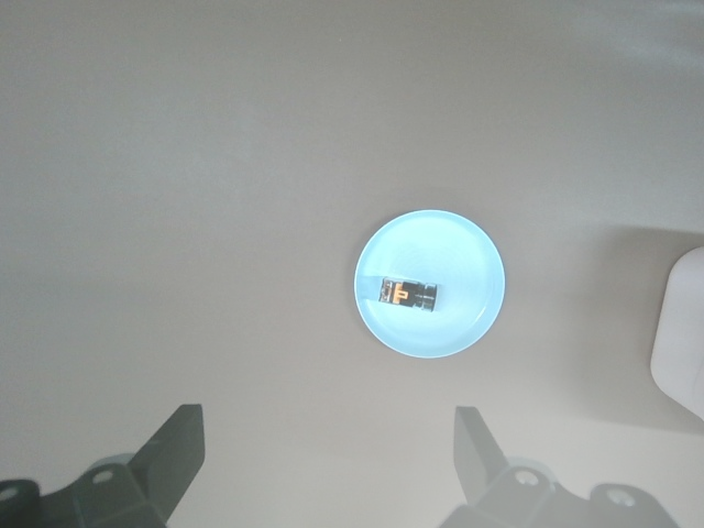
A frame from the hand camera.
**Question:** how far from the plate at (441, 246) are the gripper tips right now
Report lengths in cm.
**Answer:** 40.3

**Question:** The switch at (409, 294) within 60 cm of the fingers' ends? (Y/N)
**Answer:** Y.

